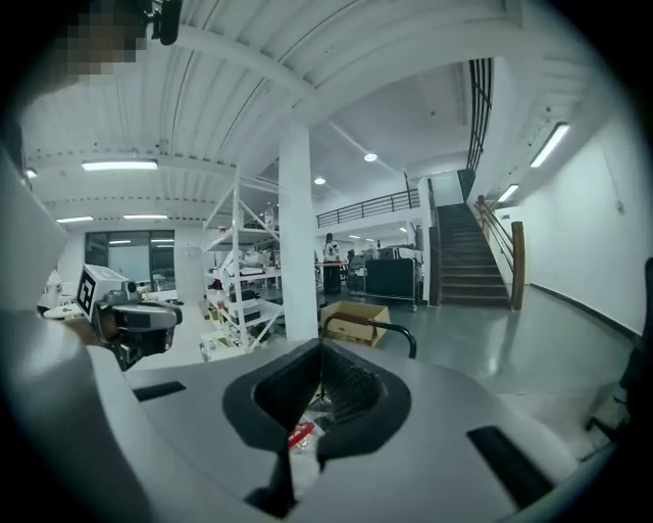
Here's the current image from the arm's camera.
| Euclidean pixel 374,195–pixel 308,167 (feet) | 21 |
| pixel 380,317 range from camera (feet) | 4 |
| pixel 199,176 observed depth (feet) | 7 |
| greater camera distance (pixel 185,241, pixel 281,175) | pixel 185,241 |
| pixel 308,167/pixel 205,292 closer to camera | pixel 308,167 |
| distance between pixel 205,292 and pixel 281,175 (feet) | 18 |
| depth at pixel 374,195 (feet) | 22 |
